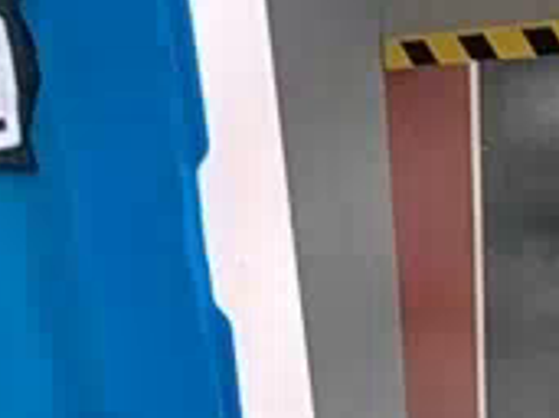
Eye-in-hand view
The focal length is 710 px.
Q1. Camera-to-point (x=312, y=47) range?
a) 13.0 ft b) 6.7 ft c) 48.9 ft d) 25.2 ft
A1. b)

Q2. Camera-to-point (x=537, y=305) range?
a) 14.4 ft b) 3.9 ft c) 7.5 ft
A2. a)

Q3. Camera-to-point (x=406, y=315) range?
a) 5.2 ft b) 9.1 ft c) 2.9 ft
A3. b)

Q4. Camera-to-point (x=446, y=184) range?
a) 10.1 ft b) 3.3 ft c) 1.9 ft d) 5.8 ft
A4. a)

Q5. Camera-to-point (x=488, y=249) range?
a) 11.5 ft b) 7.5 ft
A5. a)

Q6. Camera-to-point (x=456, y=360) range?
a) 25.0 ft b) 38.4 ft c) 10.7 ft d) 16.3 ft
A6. c)

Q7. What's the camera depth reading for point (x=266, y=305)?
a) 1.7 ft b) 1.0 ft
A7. a)

